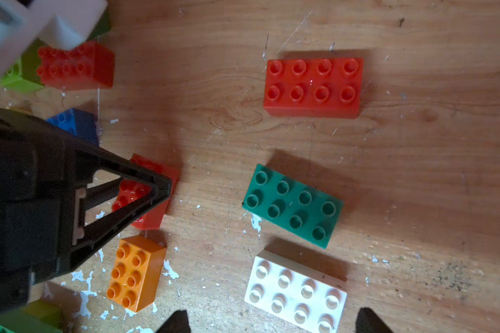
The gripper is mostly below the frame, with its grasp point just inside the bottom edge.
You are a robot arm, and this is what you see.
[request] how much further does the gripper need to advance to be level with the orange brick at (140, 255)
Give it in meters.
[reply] 0.086m
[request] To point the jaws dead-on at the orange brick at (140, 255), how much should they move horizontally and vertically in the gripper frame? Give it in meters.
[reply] 0.109m left, 0.043m down
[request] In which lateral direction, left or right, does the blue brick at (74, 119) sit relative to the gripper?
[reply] Left
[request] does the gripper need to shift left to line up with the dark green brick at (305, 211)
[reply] No
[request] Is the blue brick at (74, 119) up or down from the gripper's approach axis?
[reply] Up
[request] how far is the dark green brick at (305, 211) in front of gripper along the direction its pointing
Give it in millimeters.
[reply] 71mm
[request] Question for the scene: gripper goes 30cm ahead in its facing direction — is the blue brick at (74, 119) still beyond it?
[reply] No
